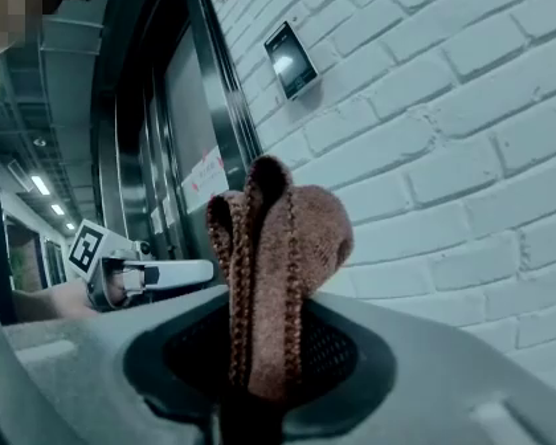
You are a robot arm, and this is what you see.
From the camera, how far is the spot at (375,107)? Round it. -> Maybe 25 centimeters.
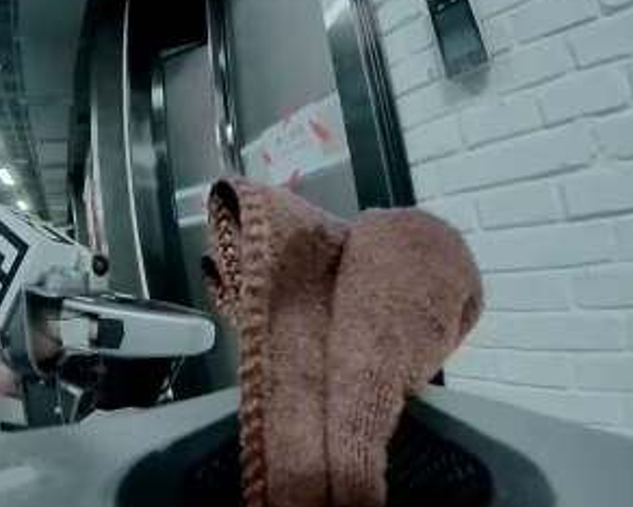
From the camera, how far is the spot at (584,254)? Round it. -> Maybe 36 centimeters.
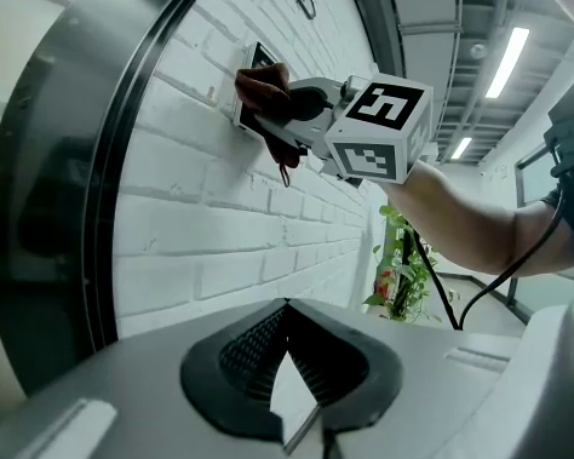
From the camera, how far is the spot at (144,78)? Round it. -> Maybe 11 centimeters.
